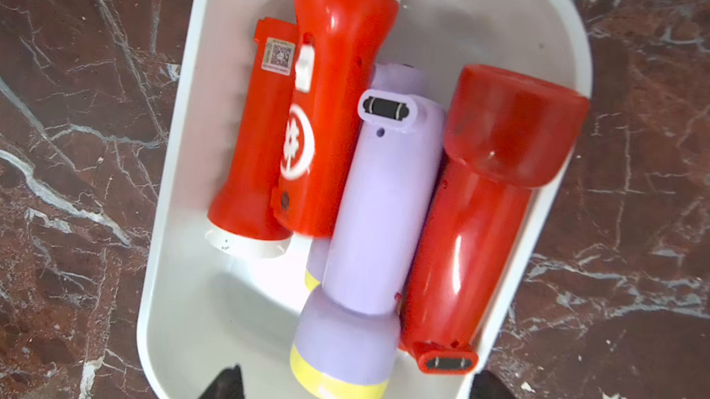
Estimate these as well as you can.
Question: If paint floods the photo upward from the bottom, does the all-red flashlight at <474, 233> stay clear of it longer than the round white emblem?
(1) yes
(2) no
Answer: 2

Question: If something is placed just right of the round white emblem in the picture, is it on the side of the round white emblem that faces the all-red flashlight at <474, 233>?
(1) no
(2) yes
Answer: 2

Question: If this picture were rotated 180 degrees, would the all-red flashlight at <474, 233> end up to the left or right of the round white emblem?
(1) left
(2) right
Answer: 1

